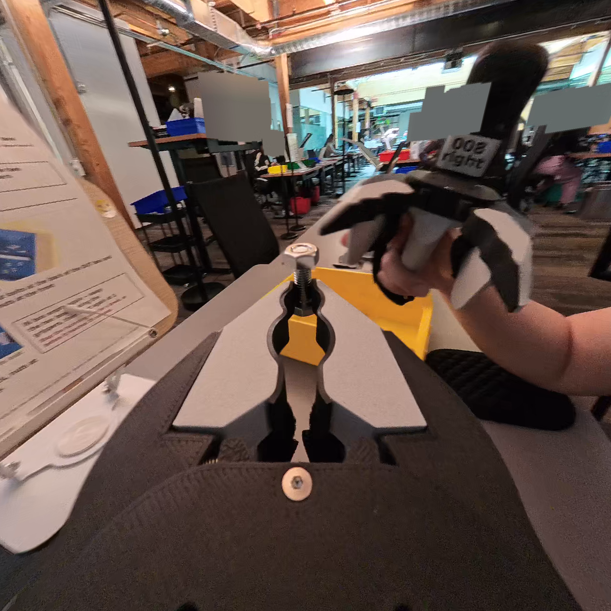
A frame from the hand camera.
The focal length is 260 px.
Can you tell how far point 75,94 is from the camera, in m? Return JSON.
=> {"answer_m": 2.106}
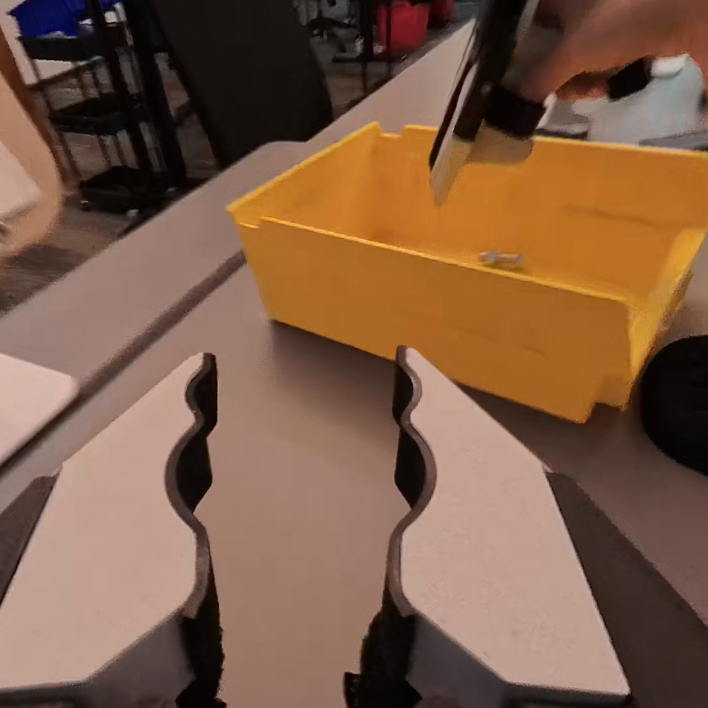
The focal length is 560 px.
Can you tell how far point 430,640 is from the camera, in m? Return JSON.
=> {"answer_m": 0.066}
